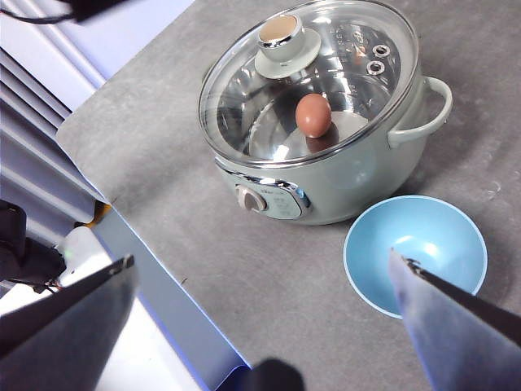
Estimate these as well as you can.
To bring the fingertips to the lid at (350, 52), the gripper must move 98 millimetres right, 71 millimetres up and 345 millimetres forward.
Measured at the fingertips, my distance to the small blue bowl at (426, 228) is 290 millimetres.
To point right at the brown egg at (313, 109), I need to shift 54 millimetres right and 11 millimetres up.
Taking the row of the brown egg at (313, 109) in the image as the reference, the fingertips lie below it.
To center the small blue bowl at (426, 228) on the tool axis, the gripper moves 162 millimetres right and 95 millimetres down.
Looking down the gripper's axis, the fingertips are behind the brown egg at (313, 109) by 309 millimetres.
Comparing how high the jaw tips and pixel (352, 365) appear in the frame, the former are higher.
